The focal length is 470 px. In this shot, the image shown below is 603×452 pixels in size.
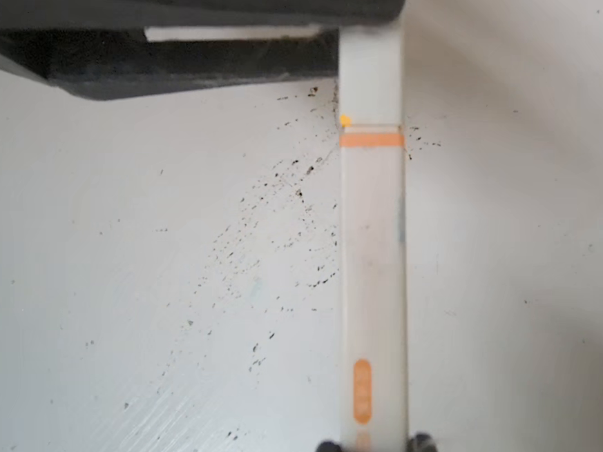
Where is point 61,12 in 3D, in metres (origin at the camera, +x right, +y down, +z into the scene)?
(-0.037, -0.032, 0.078)

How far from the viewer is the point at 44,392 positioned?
258 mm

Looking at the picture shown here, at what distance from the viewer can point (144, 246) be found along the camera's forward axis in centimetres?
27.2

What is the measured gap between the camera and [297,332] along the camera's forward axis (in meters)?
0.224

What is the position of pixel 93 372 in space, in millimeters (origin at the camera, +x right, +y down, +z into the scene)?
(-100, 67, 253)

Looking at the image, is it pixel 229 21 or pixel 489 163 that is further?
pixel 489 163

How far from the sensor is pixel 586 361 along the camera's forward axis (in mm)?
178

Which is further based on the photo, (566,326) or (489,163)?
(489,163)

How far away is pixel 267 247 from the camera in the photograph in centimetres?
24.6

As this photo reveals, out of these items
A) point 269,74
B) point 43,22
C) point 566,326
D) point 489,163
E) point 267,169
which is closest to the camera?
point 43,22

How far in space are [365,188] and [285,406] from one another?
0.146 m

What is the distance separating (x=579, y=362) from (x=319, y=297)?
0.117 metres

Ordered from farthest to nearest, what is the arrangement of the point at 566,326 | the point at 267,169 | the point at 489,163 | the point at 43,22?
the point at 267,169
the point at 489,163
the point at 566,326
the point at 43,22

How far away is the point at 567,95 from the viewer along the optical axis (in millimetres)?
221

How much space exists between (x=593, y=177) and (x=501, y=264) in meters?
0.060

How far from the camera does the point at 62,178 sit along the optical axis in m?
0.310

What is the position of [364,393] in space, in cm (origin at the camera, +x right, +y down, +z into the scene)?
(1.3, 3.0, 9.0)

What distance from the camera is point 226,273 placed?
0.248m

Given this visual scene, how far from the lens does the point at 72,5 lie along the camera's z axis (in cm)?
7.5

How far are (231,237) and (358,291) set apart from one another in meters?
0.169

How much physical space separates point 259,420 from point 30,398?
0.123 m

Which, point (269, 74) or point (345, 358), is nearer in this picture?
point (345, 358)
